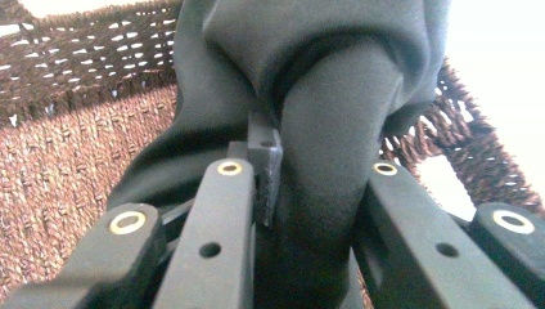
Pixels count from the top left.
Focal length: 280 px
The spot at pixel [71, 98] is at a depth of 7.6 inches.
Relative to the camera, the spot at pixel [473, 19] is deeper than the spot at pixel [311, 18] by 9.9 inches.
Seen from the camera, the spot at pixel [28, 152] lies at a depth of 7.0 inches.
In camera coordinates, the spot at pixel [518, 121] has a depth of 11.4 inches.
The camera sees the spot at pixel [99, 97] at a depth of 7.9 inches.
The straight-line distance between the spot at pixel [99, 97] and the spot at pixel [324, 175] is 7.5 inches.
The range from the camera to the spot at pixel [324, 175] is 3.0 inches.
The distance separating the spot at pixel [473, 19] and the spot at pixel [311, 18] is roughly 14.2 inches.
